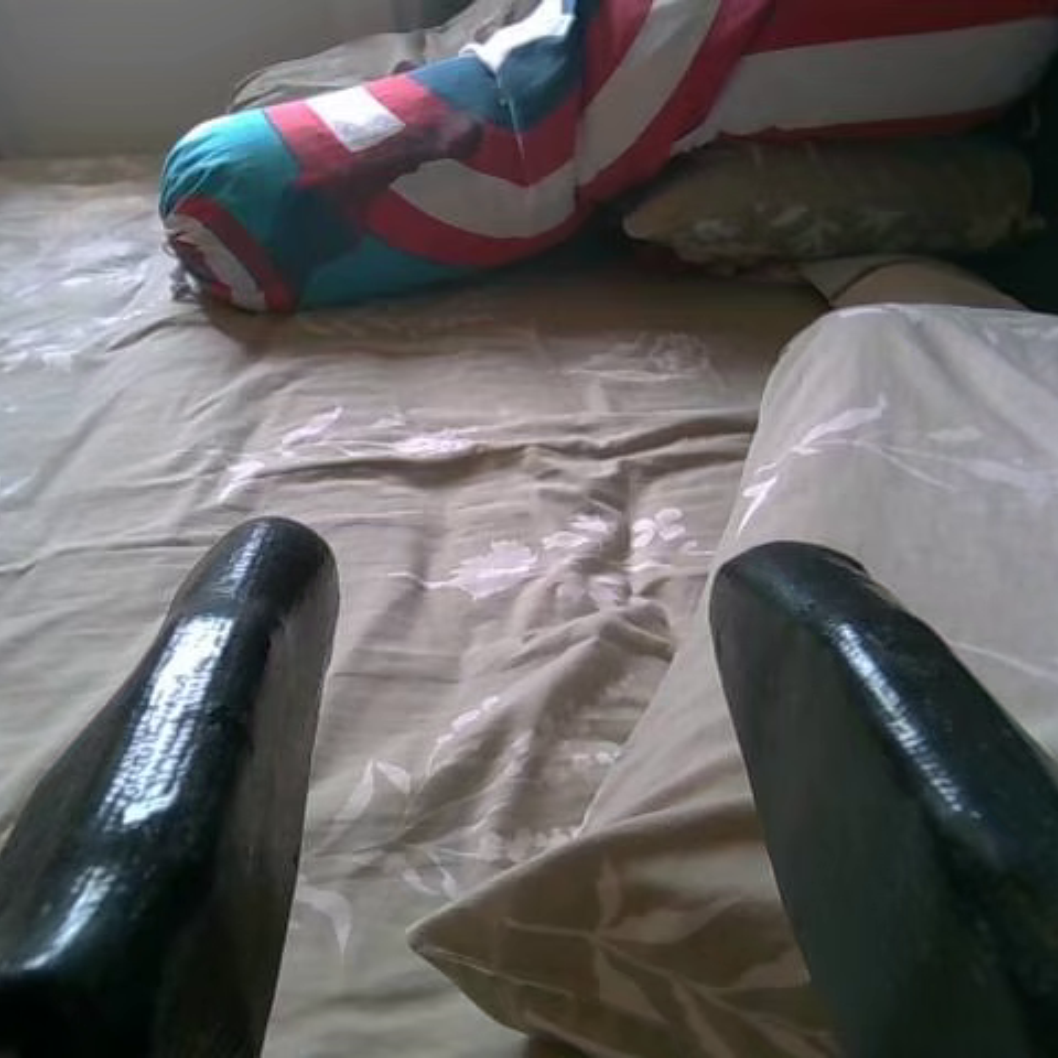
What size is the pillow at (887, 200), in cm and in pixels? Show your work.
Real span ≈ 40.3 cm
Opposite edges: (630, 211), (1029, 194)
Apparent span = sqrt((1029 - 630)^2 + (211 - 194)^2) = 399 px
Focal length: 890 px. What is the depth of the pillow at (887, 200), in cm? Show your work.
Distance = focal length * real span / apparent span = 890 * 40.3 / 399 = 89.9 cm
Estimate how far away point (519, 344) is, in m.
0.841
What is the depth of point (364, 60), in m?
1.037
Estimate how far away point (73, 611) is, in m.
0.568
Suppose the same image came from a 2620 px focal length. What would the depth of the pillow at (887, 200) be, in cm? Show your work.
Distance = focal length * real span / apparent span = 2620 * 40.3 / 399 = 264.6 cm
